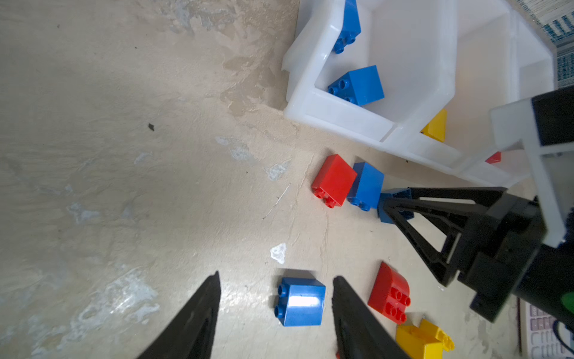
The yellow lego at x=435, y=130 and the small blue brick at x=363, y=196: which one is farther from the gripper's fingertips? yellow lego
Should the robot shift its gripper right or left to close the space between the gripper and the blue lego at x=301, y=293? right
Would 0.08 m of travel straight ahead put the fingertips short of the blue lego at x=301, y=293? no
Should the gripper go up or down in the frame to approach the blue lego at x=301, y=293? down
